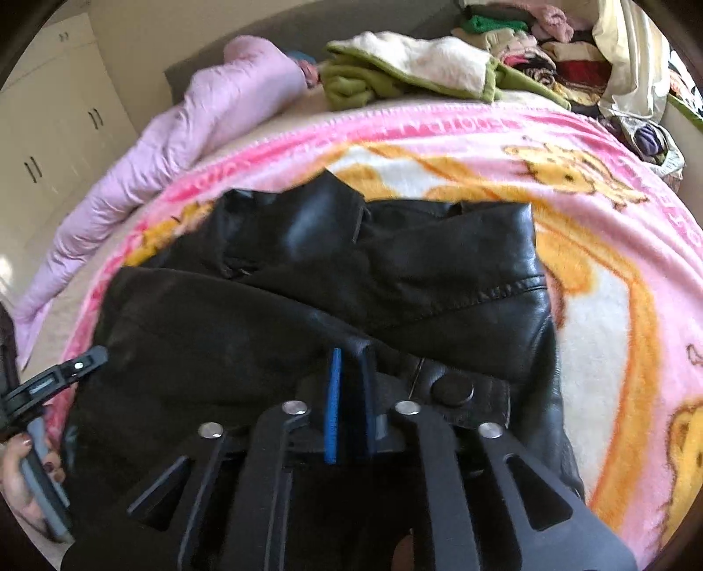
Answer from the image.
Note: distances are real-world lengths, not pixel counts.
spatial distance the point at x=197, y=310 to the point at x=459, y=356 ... 16.4 centimetres
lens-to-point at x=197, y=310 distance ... 16.4 centimetres
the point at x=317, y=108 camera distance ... 68.5 centimetres
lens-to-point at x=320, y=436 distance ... 6.6 centimetres
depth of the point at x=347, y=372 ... 10.6 centimetres
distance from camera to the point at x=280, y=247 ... 20.5 centimetres
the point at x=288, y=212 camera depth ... 22.3 centimetres
